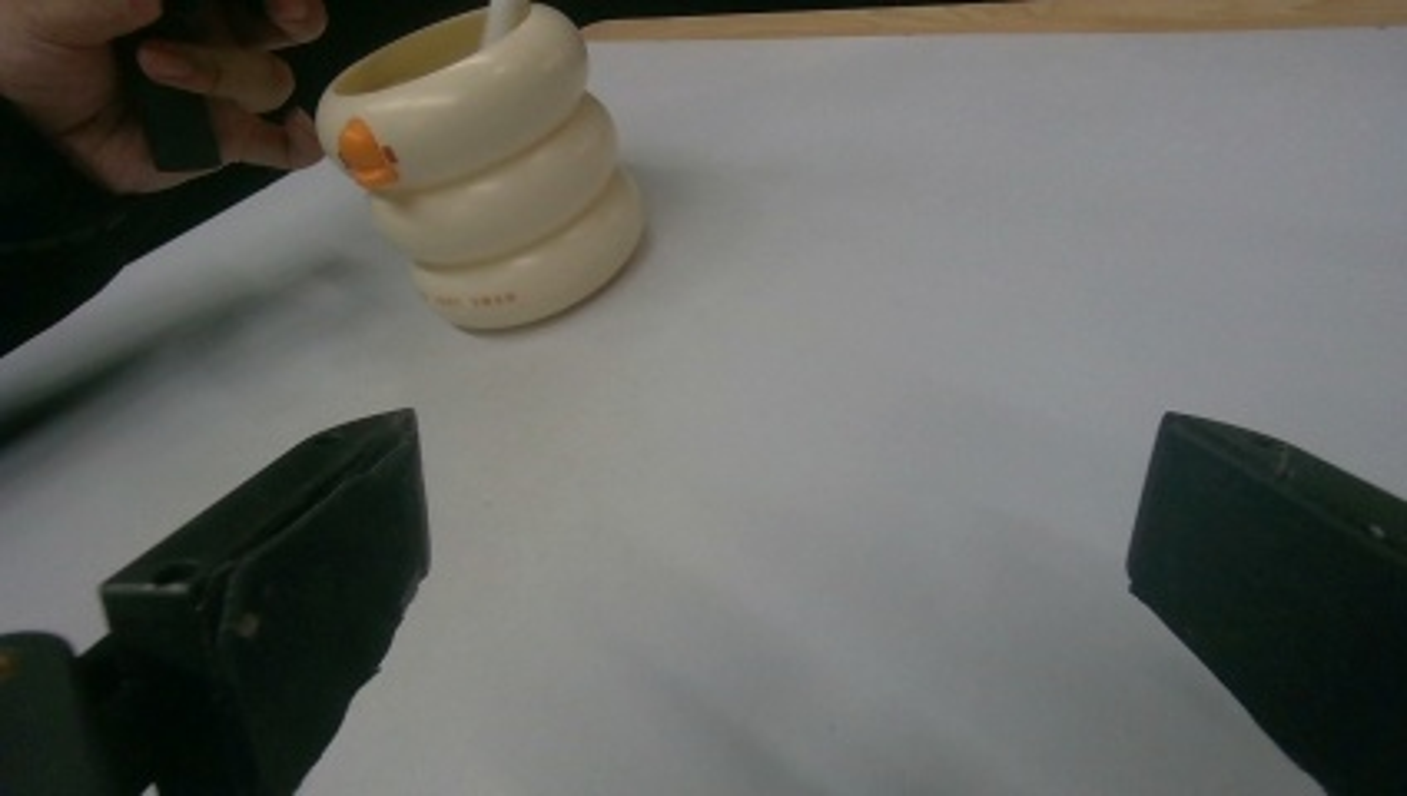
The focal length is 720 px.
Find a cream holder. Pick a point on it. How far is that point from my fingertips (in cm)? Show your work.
Where the fingertips would meet: at (759, 439), depth ≈ 11.2 cm
Cream holder: at (466, 127), depth ≈ 23.4 cm
Forward = object depth - fingertip depth = 23.4 - 11.2 = 12.2 cm
Right of the fingertips ≈ -8.6 cm
Down from the fingertips ≈ -9.4 cm
Total distance = √(forward² + right² + down²) = √(12.2² + (-8.6)² + (-9.4)²) = 17.6 cm
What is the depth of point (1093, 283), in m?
0.221
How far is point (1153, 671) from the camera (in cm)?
13.9
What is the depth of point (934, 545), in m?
0.173
